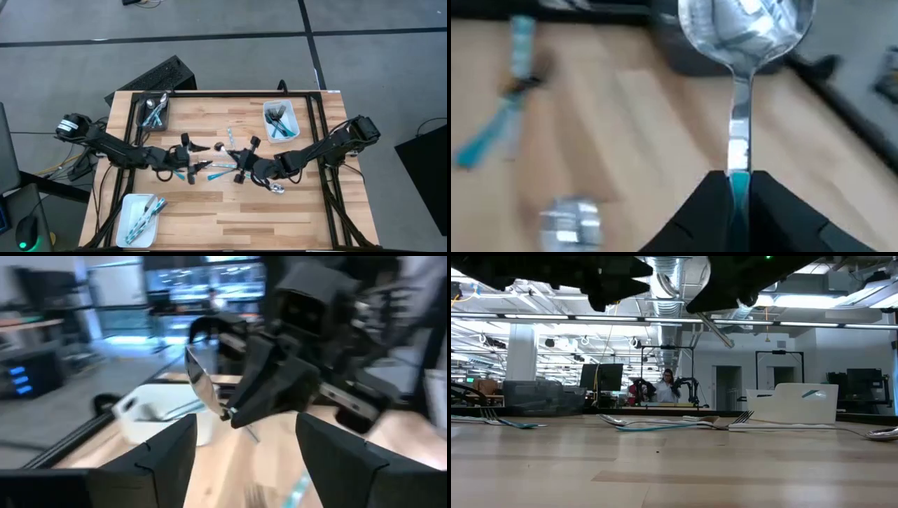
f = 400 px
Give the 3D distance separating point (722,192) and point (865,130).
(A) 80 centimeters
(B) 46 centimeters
(B)
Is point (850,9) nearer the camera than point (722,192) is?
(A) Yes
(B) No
(B)
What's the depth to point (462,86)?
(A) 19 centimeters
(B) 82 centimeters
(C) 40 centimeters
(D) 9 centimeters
(C)
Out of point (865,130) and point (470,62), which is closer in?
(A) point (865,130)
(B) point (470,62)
(B)
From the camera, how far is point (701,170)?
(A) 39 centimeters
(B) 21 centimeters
(A)
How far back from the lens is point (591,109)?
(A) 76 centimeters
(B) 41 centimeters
(B)
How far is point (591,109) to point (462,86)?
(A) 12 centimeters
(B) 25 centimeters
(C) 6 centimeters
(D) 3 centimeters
(A)
